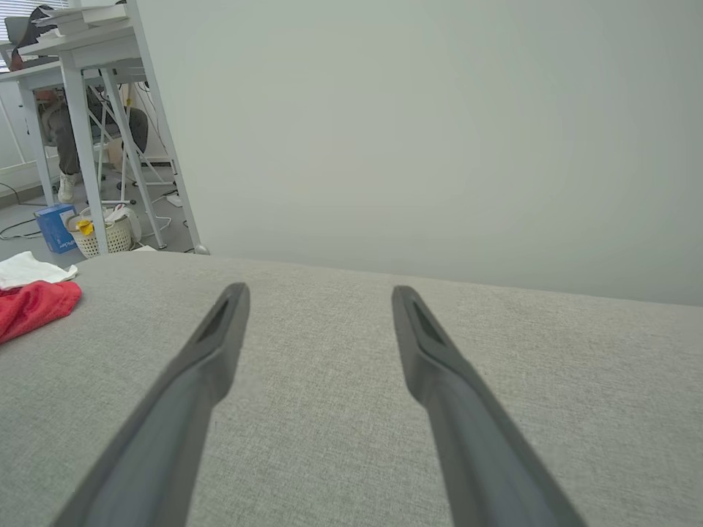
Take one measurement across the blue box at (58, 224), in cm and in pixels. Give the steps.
Real span ~ 19.3 cm
Opposite edges: (52, 206), (67, 250)
Apparent span = sqrt((67 - 52)**2 + (250 - 206)**2) = 46 px
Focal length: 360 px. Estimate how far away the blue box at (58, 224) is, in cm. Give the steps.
Depth = focal length * real span / apparent span = 360 * 19.3 / 46 = 151.0 cm
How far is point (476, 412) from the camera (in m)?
0.068
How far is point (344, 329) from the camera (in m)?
0.325
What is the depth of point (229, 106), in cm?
64.8
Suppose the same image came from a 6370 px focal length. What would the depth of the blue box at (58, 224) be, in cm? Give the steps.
Depth = focal length * real span / apparent span = 6370 * 19.3 / 46 = 2672.6 cm
